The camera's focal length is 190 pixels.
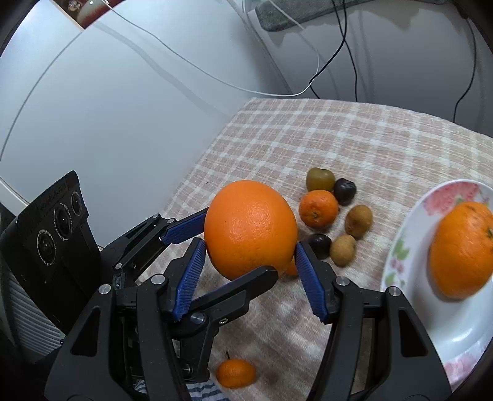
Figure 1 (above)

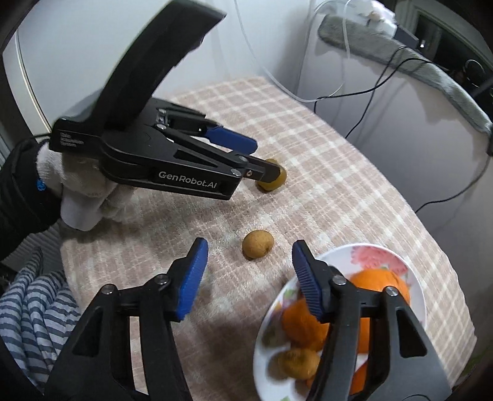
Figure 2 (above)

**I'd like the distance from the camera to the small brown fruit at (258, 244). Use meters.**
I'd estimate 0.153 metres.

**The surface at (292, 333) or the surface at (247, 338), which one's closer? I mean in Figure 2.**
Pretty sure it's the surface at (292, 333).

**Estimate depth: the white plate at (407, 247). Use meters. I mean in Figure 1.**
I'd say 0.104 metres.

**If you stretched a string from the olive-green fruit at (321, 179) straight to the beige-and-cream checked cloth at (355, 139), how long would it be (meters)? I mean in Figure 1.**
About 0.088 metres.

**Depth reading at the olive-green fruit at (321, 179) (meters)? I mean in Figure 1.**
0.184 metres from the camera.

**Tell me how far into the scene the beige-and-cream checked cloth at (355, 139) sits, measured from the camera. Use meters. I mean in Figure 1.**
The camera is 0.209 metres from the beige-and-cream checked cloth at (355, 139).

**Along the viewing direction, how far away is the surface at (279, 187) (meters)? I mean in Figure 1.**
About 0.238 metres.

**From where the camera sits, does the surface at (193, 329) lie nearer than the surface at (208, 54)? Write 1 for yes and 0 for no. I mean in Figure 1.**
1

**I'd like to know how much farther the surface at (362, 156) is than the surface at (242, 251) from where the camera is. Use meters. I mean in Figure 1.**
The gap is 0.090 metres.

